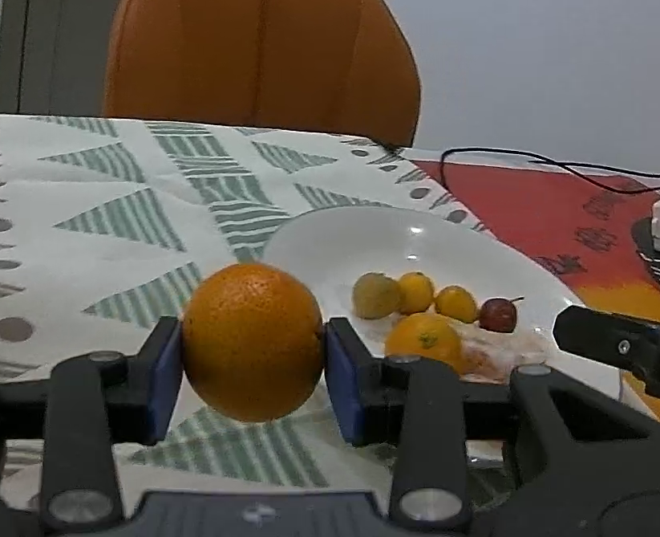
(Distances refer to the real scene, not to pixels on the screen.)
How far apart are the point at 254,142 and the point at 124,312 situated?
0.900 feet

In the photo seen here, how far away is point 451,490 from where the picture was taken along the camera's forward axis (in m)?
0.07

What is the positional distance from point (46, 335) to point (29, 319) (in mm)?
13

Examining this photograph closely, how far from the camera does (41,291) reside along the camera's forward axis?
27.5 cm

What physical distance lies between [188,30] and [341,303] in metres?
0.49

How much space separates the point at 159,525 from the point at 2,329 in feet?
0.77

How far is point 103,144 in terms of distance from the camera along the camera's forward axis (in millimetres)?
438

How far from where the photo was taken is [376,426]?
10.8 cm

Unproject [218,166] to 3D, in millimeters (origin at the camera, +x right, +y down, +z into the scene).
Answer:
(-88, -80, 462)

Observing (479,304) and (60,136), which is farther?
(60,136)

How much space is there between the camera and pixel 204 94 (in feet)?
2.41

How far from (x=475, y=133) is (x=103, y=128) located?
0.89 m

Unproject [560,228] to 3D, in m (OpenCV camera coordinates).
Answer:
(0.235, -0.035, 0.574)

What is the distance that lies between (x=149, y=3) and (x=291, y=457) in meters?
0.58

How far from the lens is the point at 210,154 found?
47.7 centimetres

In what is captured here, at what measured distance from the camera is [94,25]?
147.4cm

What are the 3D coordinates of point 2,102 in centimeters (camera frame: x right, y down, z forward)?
(-93.0, -45.8, 147.0)

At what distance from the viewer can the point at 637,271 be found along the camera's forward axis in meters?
0.54

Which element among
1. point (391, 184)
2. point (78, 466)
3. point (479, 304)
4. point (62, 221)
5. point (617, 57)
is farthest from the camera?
point (617, 57)

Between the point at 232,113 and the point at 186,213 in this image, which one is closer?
the point at 186,213

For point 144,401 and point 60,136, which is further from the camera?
point 60,136

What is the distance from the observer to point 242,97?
2.608 feet

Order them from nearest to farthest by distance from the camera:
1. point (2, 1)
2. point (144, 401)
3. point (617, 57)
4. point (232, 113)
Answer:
point (144, 401) < point (232, 113) < point (617, 57) < point (2, 1)
